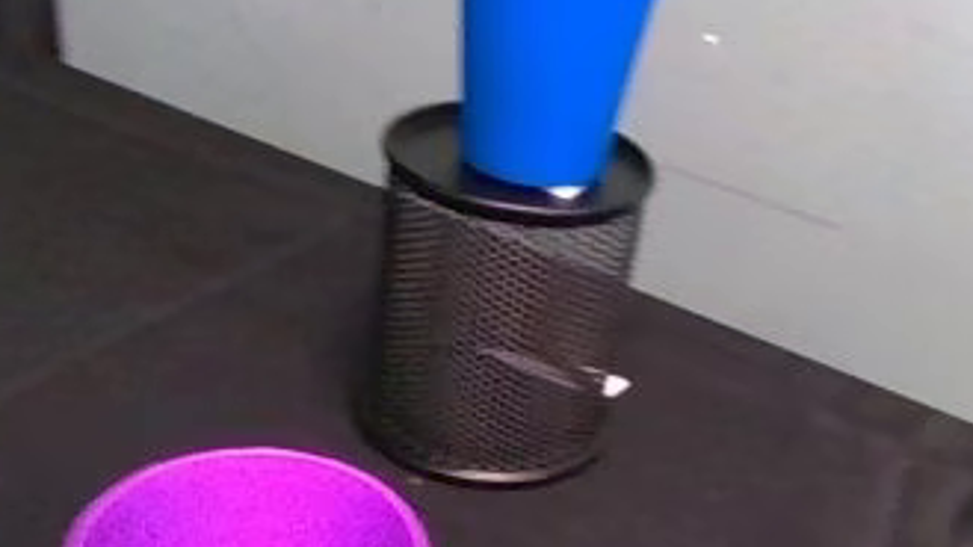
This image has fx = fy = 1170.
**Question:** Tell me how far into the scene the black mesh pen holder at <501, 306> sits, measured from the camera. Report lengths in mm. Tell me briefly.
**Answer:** That's 339 mm.

